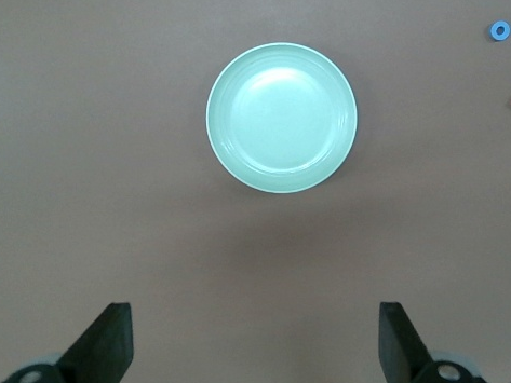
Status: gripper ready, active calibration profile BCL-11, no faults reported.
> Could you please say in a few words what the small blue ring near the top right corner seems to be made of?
Plastic, by the look of it
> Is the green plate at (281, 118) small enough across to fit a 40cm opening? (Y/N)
Y.
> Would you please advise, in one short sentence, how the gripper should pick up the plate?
Please grip it gently by the rim and keep it level while lifting.
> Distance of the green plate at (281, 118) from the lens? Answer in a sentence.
It's 57.0cm away.
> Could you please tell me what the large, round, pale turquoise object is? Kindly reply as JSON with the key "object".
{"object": "plate"}
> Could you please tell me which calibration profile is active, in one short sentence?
The active calibration profile is BCL-11.
